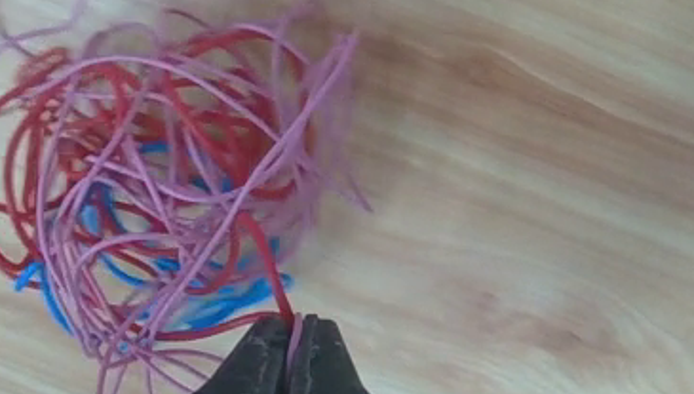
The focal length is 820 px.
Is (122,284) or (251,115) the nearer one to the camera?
(251,115)

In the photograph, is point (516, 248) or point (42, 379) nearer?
point (516, 248)

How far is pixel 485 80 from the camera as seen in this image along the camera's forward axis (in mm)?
189

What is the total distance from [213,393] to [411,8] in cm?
11.3

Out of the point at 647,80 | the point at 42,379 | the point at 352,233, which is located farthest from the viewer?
the point at 42,379

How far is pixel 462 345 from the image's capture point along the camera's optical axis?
0.694ft

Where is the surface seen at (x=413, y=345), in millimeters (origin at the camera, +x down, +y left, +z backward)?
(39, -17, -214)

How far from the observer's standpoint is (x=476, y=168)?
0.644ft

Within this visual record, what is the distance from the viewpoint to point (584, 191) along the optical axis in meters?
0.193

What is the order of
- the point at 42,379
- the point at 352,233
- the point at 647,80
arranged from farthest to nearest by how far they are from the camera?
1. the point at 42,379
2. the point at 352,233
3. the point at 647,80

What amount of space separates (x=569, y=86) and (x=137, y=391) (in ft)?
0.485

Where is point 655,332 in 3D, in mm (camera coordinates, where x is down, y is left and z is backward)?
(33, -75, -201)

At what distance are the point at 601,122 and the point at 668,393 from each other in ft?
0.237

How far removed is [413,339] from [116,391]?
0.091 meters

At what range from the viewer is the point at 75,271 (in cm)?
20.6

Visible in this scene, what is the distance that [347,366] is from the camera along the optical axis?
11.3cm

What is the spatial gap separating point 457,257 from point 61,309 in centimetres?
10.8

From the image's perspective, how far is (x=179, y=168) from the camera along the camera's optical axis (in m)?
0.199

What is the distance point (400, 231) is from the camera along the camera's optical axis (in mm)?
205

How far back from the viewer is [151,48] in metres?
0.201

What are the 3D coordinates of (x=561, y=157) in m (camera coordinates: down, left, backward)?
(-0.009, -0.050, -0.192)
